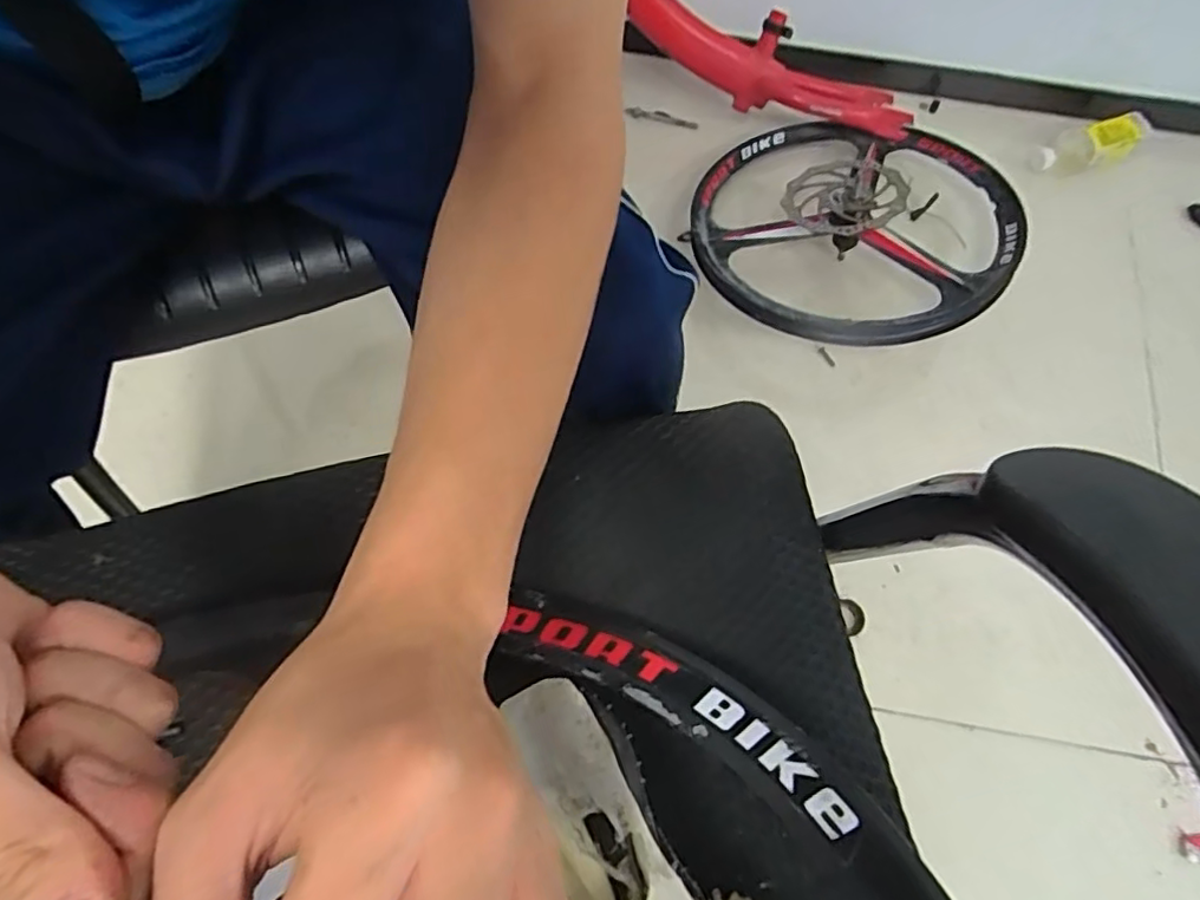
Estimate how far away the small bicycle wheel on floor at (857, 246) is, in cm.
91.9
